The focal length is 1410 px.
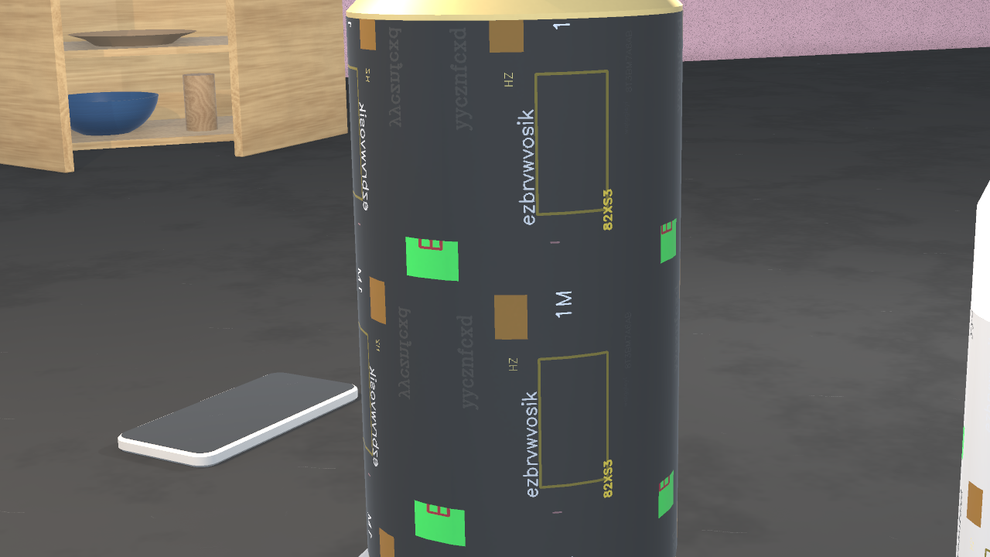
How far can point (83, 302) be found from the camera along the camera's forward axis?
3.824 feet

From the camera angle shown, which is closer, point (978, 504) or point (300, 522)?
point (978, 504)

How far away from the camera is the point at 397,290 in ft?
0.874

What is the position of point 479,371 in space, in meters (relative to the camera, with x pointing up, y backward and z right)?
(-0.017, -0.261, -0.003)

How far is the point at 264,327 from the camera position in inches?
42.28

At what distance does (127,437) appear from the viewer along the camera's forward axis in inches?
31.74

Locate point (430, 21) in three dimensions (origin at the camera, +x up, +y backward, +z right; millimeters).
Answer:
(46, -250, -11)

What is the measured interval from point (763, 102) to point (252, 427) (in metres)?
1.935

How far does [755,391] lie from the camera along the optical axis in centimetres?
89.5

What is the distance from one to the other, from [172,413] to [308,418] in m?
0.082

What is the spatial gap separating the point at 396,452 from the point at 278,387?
631mm

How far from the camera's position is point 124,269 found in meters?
1.286

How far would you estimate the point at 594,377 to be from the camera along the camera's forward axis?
263 millimetres

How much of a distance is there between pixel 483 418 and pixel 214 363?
2.437ft

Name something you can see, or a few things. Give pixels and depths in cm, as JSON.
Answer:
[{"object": "phone", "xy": [237, 419], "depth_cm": 83.4}]

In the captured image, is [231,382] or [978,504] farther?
[231,382]

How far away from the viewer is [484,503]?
0.876 ft

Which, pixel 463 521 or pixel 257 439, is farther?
pixel 257 439
